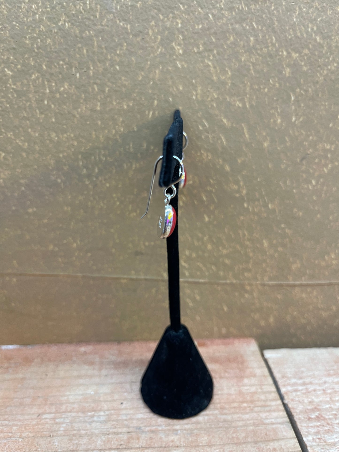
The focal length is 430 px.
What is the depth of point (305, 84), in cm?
19.4
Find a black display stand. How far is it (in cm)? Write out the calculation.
Location: (177, 347)
Endpoints: (175, 112), (177, 417)
Apparent span = √((177 - 175)² + (417 - 112)²) = 305 px
True span ≈ 13.5 cm
Distance from the camera = focal length × true span / apparent span = 430 × 13.5 / 305 = 19.0 cm
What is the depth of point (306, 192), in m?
0.211
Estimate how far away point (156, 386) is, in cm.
19.3
